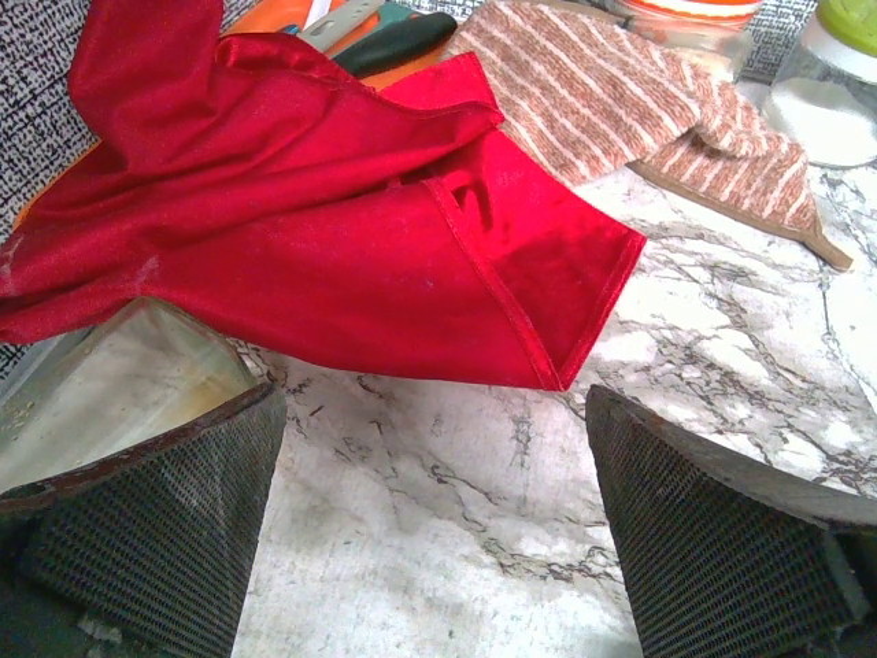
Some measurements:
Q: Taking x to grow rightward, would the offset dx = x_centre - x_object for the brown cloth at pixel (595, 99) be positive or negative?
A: negative
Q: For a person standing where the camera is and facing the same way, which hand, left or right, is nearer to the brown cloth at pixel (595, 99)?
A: right
